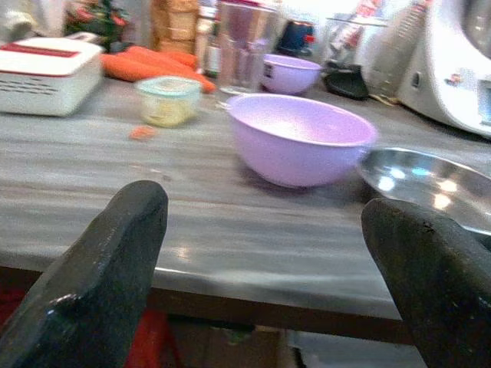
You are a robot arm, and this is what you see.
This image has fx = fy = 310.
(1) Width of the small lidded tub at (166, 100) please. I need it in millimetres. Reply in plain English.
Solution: Measured across, the small lidded tub at (166, 100) comes to 78 mm.
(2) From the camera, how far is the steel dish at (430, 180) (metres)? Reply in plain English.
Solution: From the lens, the steel dish at (430, 180) is about 0.329 m away.
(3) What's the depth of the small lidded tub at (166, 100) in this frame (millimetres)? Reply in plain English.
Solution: The small lidded tub at (166, 100) is at a depth of 369 mm.
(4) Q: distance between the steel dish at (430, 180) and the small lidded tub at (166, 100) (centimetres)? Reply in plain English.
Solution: The 3D distance between the steel dish at (430, 180) and the small lidded tub at (166, 100) comes to 30.8 cm.
